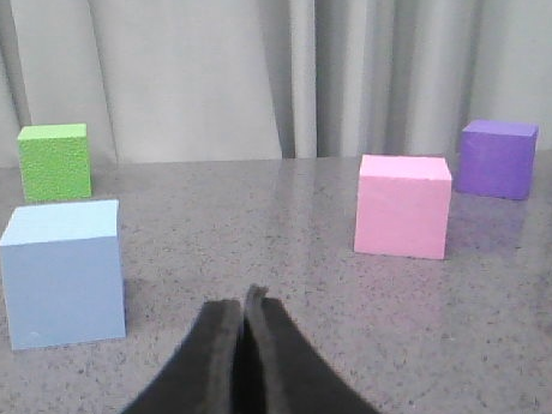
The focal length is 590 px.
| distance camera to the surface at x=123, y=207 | 53.6 cm |
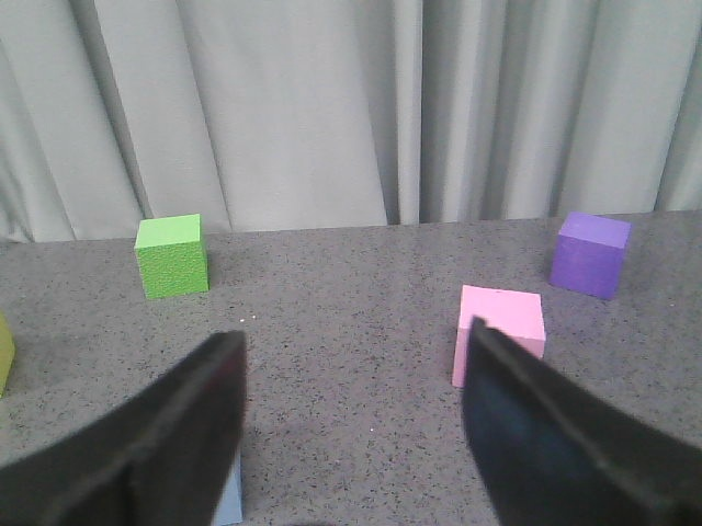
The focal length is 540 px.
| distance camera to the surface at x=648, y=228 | 66.6 cm |
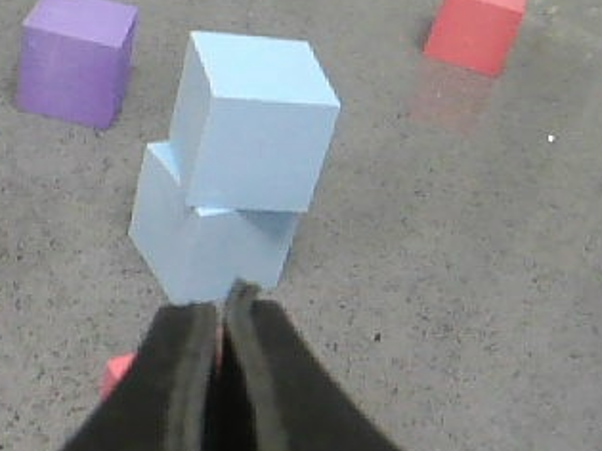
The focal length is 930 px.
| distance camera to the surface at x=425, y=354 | 48.3 cm |
